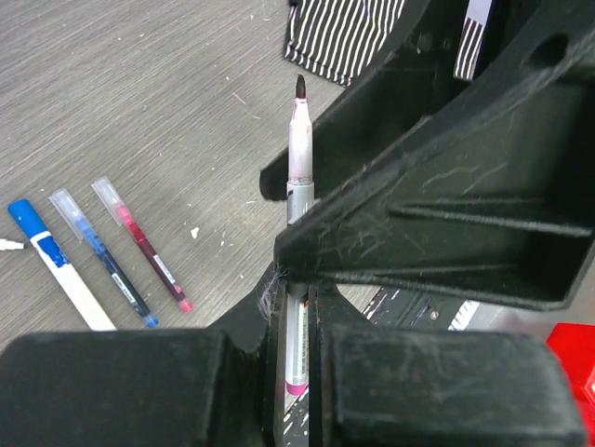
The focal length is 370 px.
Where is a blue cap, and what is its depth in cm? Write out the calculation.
Location: (21, 209)
Edge pixels: (15, 201), (37, 234)
Size in the image = sqrt((37 - 15)**2 + (234 - 201)**2) = 40 px
Real size ~ 3.0 cm
Depth = focal length * real size / size in the image = 370 * 3.0 / 40 = 27.8 cm
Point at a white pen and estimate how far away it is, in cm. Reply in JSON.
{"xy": [300, 183], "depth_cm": 10.6}
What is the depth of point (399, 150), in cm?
9.1
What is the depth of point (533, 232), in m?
0.102
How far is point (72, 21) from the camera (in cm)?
33.5
